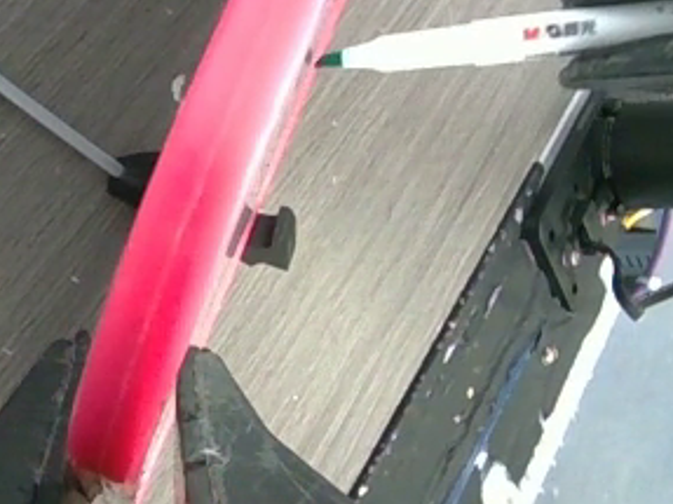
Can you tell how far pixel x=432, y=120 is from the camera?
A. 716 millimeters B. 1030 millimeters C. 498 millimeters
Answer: C
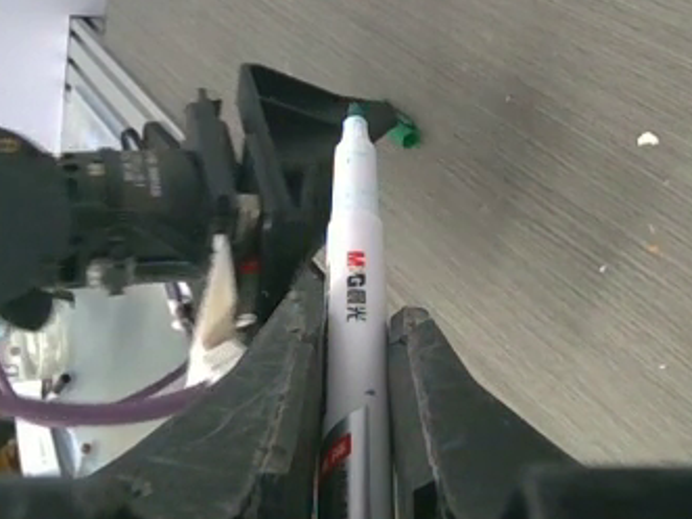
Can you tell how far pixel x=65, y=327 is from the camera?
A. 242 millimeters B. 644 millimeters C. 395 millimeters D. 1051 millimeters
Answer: D
